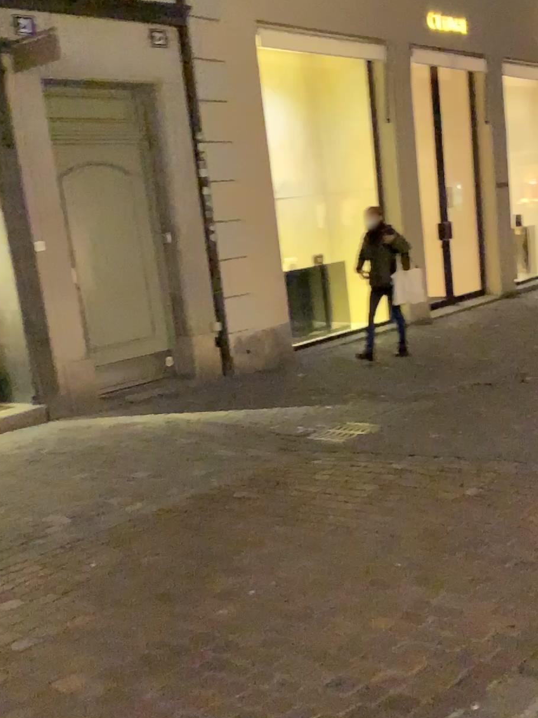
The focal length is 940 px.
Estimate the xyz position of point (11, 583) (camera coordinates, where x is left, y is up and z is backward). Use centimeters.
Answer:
(110, -96, -402)

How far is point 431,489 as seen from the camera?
181 inches

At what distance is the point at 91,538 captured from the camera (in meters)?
4.53

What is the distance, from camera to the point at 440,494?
4507 millimetres

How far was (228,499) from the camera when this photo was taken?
4933 millimetres

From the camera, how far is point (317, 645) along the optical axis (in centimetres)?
306

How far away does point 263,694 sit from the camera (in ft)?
9.08

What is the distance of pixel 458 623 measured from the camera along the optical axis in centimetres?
313

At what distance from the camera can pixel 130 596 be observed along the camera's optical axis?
3703 millimetres

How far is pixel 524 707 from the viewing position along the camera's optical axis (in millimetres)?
2537
